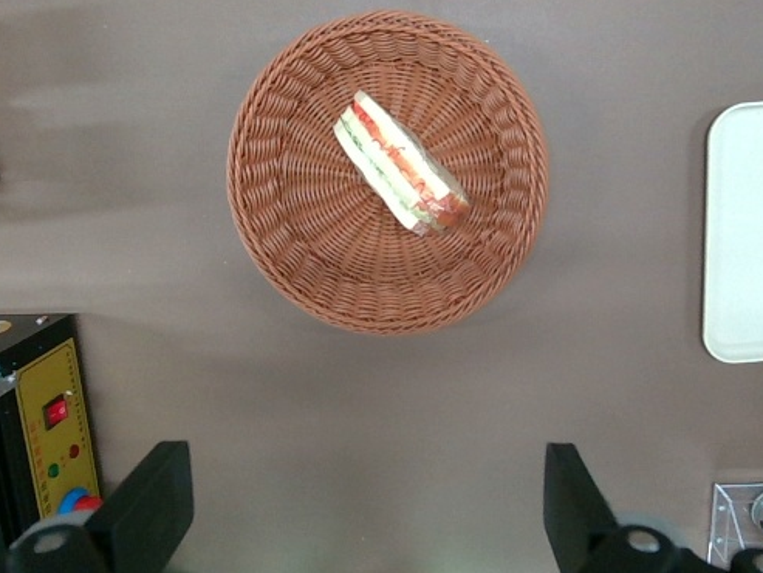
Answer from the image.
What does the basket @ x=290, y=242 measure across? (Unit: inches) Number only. 11.5
